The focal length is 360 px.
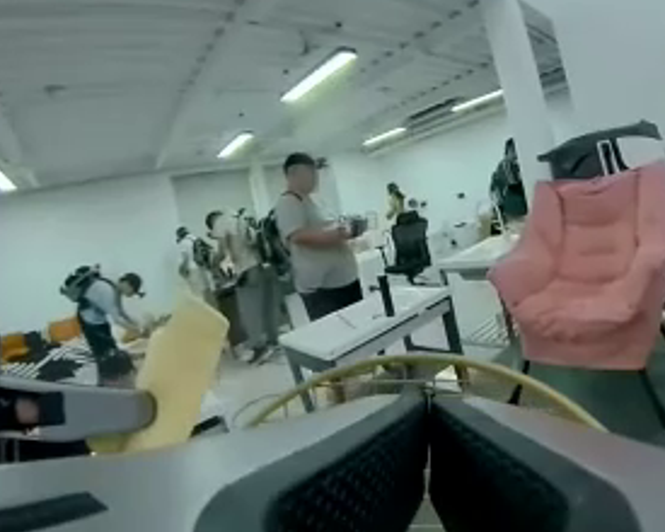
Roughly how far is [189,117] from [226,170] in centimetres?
163.4

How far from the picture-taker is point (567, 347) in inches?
42.37

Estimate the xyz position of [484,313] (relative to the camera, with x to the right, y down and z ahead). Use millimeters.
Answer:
(1093, 372, 2514)

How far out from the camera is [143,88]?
10.811 feet

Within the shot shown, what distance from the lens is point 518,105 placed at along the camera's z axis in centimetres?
223.1

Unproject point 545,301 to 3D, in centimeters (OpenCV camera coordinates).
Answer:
(74.5, 14.7, 115.5)

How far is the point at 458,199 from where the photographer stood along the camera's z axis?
5496 millimetres

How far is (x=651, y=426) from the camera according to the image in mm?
896

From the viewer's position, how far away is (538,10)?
2.361 meters

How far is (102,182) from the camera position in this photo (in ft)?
16.438

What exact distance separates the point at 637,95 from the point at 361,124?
3699 millimetres

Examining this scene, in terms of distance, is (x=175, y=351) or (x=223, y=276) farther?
(x=223, y=276)

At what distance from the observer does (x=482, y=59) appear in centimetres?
399.7

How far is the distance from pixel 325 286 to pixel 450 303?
1.052m

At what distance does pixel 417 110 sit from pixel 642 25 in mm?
3260

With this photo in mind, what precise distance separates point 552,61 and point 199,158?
5.327m

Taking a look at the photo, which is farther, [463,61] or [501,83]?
[463,61]

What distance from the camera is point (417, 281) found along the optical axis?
14.786 feet

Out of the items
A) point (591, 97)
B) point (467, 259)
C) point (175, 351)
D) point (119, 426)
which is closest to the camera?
point (119, 426)

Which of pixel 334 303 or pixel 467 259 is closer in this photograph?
pixel 467 259

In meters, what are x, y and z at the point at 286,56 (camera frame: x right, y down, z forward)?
(-0.532, -2.002, 3.263)

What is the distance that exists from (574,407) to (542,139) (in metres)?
2.470

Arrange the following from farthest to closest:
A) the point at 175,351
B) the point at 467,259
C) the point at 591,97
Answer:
the point at 591,97 > the point at 467,259 > the point at 175,351
